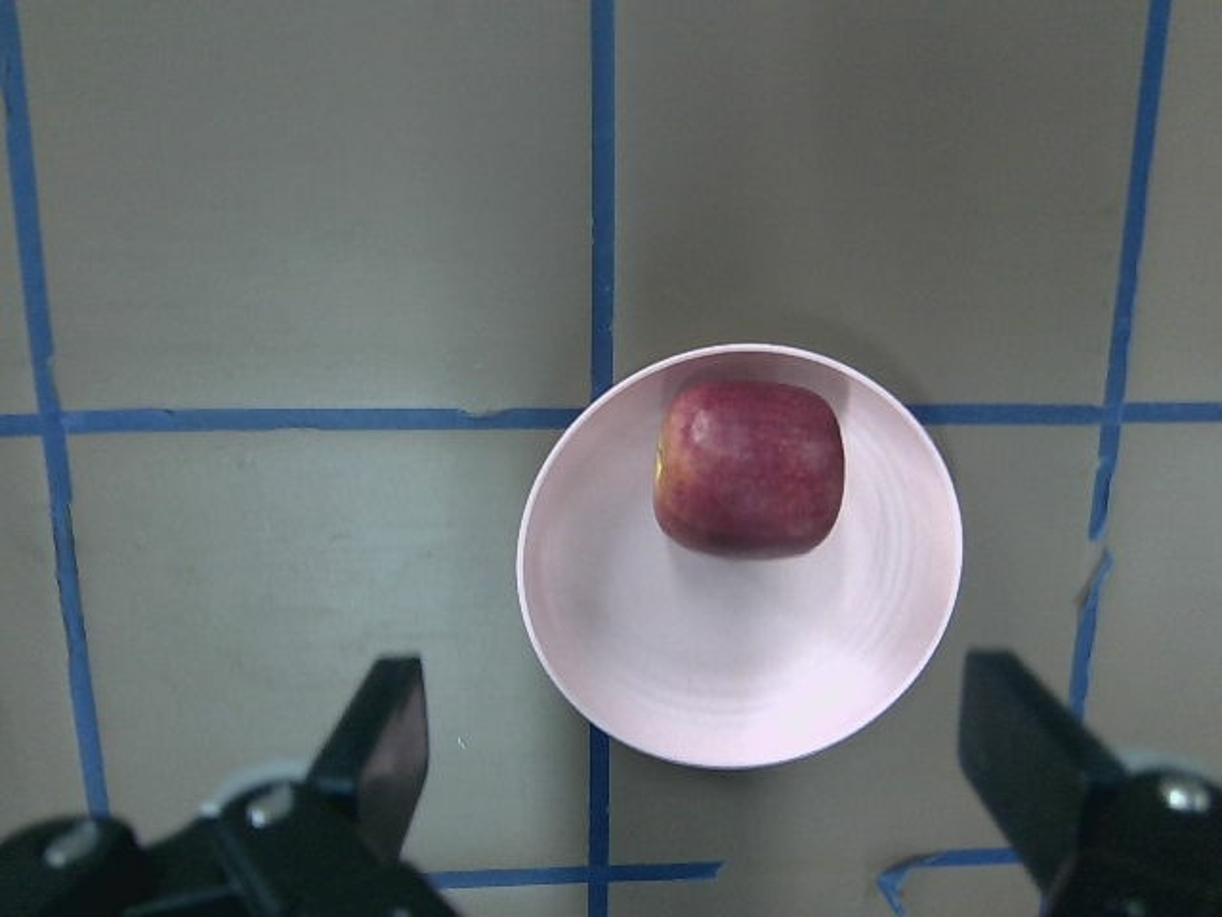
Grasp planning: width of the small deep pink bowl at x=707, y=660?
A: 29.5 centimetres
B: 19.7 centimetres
B

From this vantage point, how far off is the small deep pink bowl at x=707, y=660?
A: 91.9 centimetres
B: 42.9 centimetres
B

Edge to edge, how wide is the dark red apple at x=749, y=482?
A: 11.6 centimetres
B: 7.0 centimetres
B

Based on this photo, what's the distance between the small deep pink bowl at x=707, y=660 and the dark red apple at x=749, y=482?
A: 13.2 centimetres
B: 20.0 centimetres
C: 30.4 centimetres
A

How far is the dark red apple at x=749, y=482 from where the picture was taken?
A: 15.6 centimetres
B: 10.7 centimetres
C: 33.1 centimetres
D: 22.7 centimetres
C

